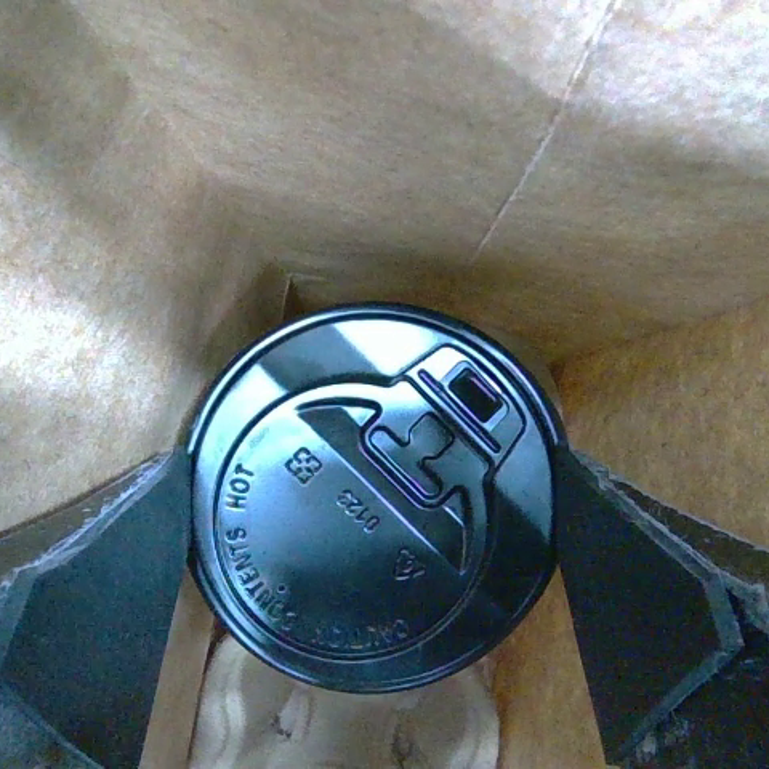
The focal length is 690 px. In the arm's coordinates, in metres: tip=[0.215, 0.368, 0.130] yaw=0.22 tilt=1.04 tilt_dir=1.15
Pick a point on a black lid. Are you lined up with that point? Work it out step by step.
Black lid: at (378, 433)
Where the gripper would land if it went straight down: (370, 464)
Gap right in the picture ≈ -0.005 m
Gap up in the picture ≈ 0.008 m
Picture right, in the arm's axes = (cos(yaw), sin(yaw)) = (cos(0.22), sin(0.22)) = (0.976, 0.218)
Picture up, in the arm's axes = (-sin(yaw), cos(yaw)) = (-0.218, 0.976)
Move = gap right × picture right + gap up × picture up = -0.005 × (0.976, 0.218) + 0.008 × (-0.218, 0.976) = (-0.007, 0.007) m
Goal = tip + move = (0.215, 0.368) + (-0.007, 0.007) = (0.208, 0.375) m
Length of the move = √((-0.007)² + 0.007²) = 0.010 m
Lined up (within 0.02 m)? 0.010 < 0.02, so yes
